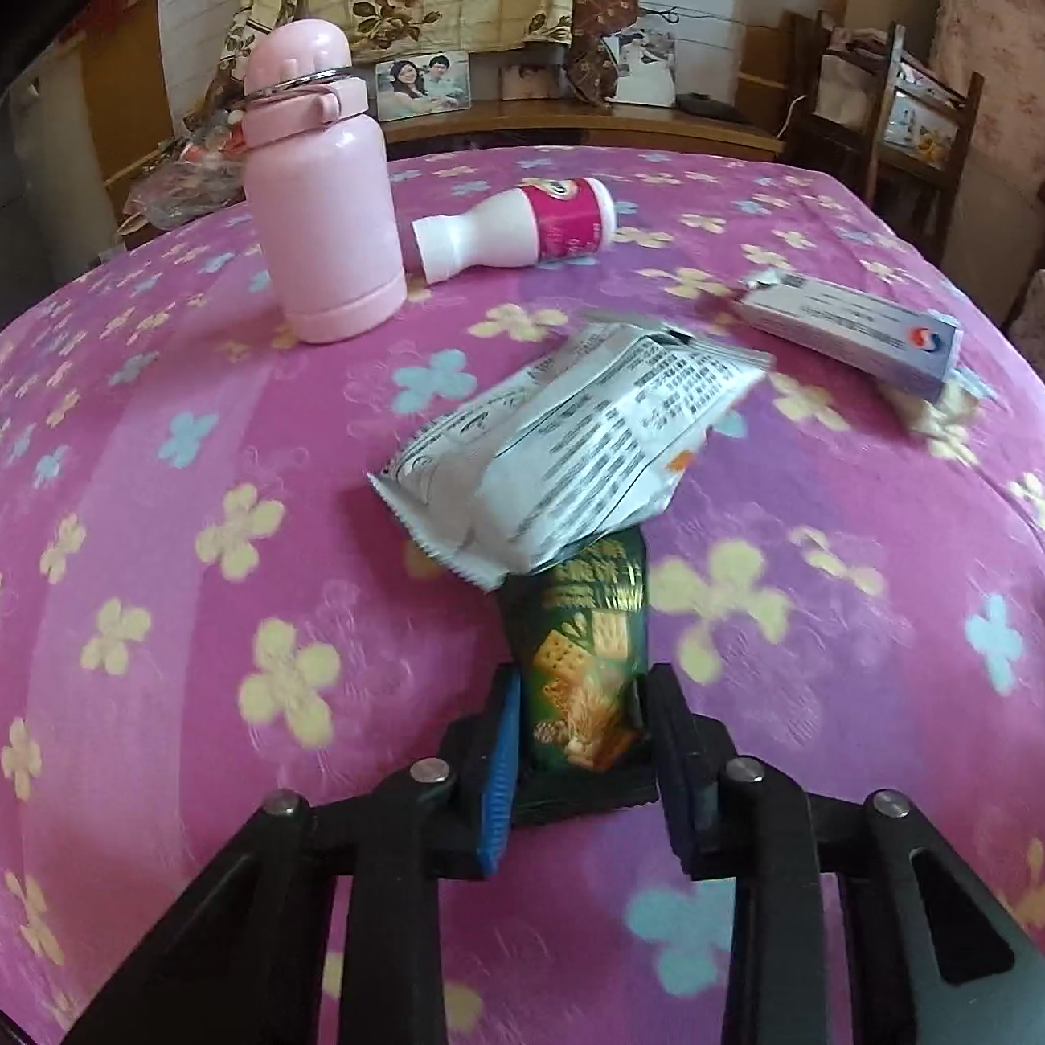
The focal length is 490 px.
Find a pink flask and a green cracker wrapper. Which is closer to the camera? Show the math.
Pink flask: pixel (324, 194), depth ≈ 14.4 cm
Green cracker wrapper: pixel (585, 644), depth ≈ 11.4 cm
Compare the depths: 11.4 < 14.4
Closer: green cracker wrapper
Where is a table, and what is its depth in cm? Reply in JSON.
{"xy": [179, 644], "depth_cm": 12.6}
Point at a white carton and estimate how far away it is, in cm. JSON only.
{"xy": [854, 330], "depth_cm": 18.9}
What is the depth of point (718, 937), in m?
0.094
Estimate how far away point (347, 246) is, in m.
0.171
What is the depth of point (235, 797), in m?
0.104
